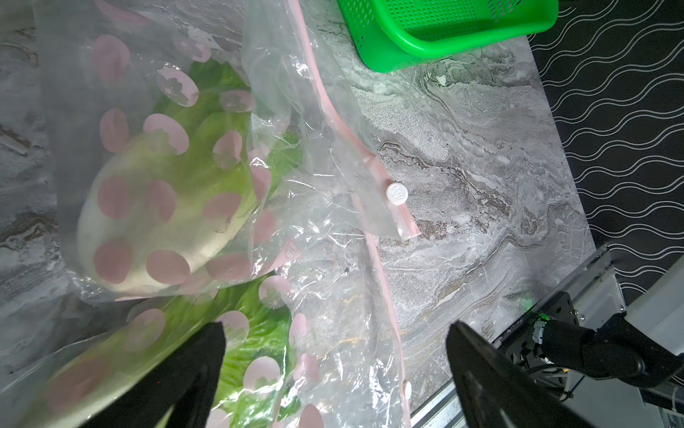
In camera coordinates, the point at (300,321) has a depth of 268 millimetres.
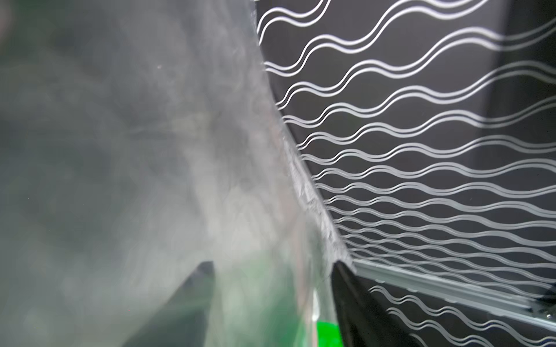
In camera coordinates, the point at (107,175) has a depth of 109 millimetres.
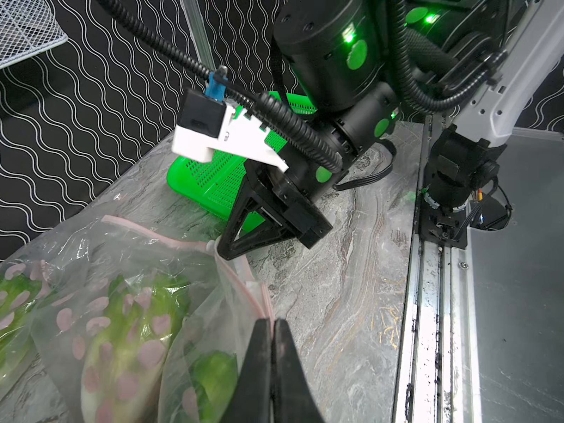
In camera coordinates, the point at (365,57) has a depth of 152 millimetres.
